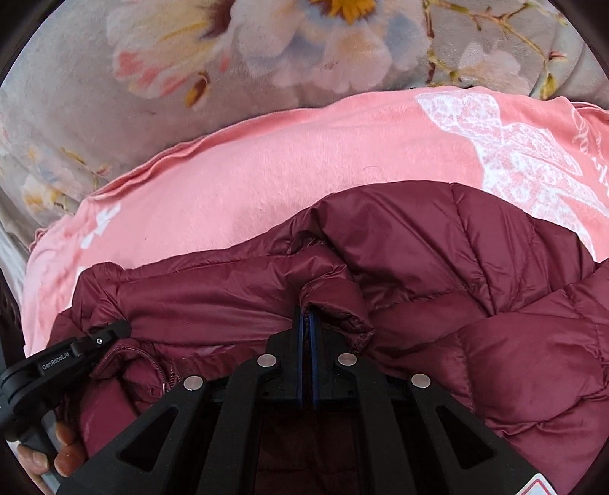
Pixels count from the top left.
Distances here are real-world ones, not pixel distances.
A straight line from the point at <411, 239> to the point at <357, 170> would be 87 millimeters long.
The point at <153, 218> has a depth from the camera of 236 millimeters.
The camera is separated from the point at <357, 170> by 171 millimeters.
The picture puts the point at <382, 185> at a depth of 123 millimeters.
Ranking the point at <288, 380> and the point at <125, 319> by depth, the farther comes out as the point at <125, 319>.
Of the point at <411, 239> and the point at <427, 160>, the camera is farther from the point at <427, 160>.
